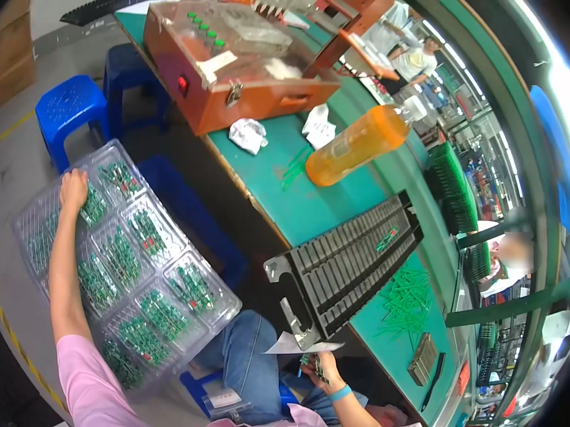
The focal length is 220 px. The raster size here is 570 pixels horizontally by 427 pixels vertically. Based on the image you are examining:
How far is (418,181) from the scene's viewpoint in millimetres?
694

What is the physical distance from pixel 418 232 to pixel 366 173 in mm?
225

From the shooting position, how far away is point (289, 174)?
35.7 centimetres

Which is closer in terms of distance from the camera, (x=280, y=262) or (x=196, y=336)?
(x=280, y=262)

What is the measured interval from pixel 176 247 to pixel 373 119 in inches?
18.40

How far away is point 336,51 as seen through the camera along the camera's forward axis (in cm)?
31.2

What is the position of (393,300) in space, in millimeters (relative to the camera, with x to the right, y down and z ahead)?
(233, 181, 396)

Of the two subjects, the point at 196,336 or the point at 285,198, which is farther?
the point at 196,336

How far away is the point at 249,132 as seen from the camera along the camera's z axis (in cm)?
31.7

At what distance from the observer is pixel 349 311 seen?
32.5 cm

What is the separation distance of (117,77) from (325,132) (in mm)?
833

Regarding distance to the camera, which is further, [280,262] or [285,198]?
[285,198]

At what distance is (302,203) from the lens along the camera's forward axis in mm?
351

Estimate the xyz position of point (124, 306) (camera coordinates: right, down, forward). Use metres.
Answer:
(-0.341, 0.205, 0.347)

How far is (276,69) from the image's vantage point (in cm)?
34.2

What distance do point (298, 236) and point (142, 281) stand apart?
1.167ft

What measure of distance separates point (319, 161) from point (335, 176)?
36 mm

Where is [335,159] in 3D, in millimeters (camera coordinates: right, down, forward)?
(78, -82, 324)

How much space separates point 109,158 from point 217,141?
0.36 metres

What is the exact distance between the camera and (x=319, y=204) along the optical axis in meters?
0.37

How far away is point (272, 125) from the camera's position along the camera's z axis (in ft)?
1.22
